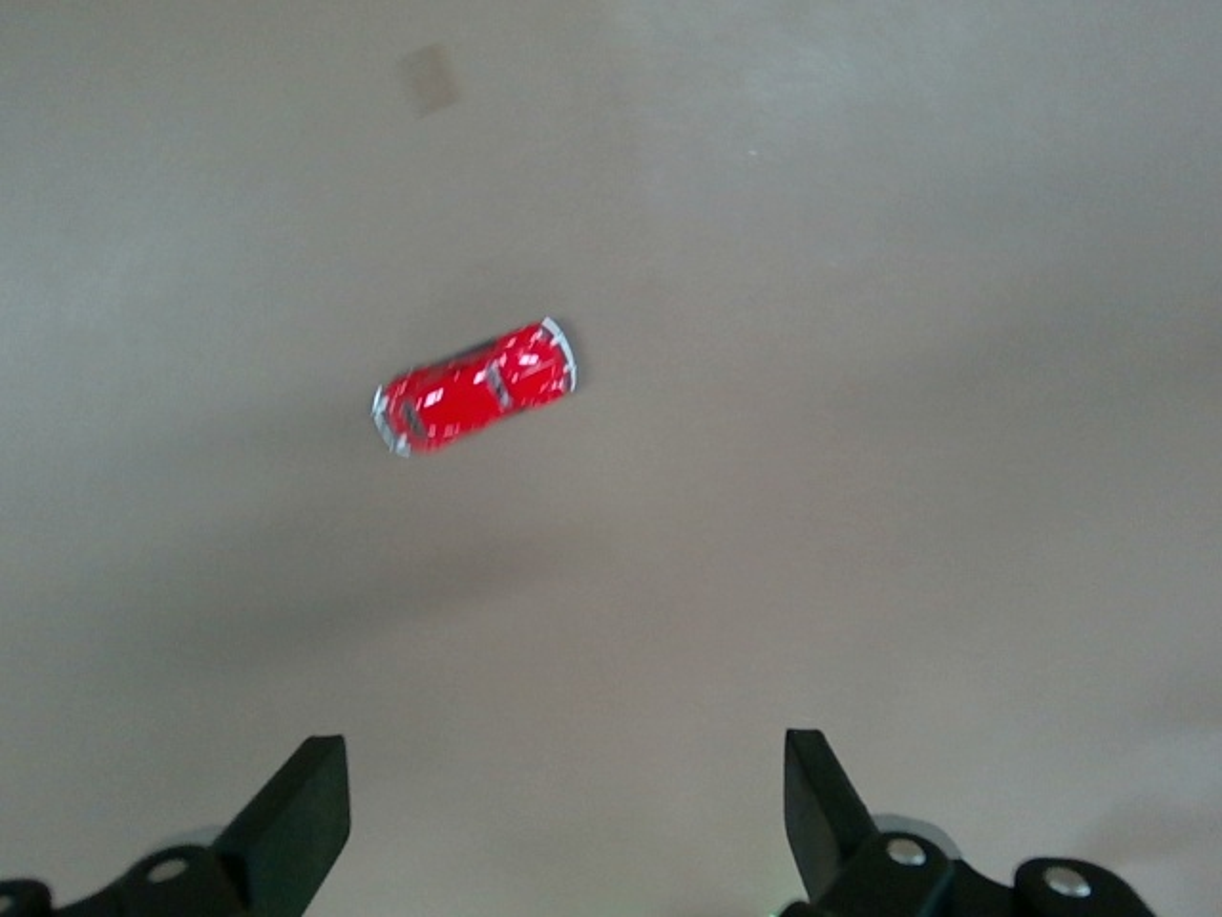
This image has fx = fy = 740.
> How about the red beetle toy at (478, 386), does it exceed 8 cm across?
Nope.
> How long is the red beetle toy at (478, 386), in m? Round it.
Roughly 0.12 m at its longest.
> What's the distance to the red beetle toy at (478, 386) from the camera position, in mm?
Around 416 mm.
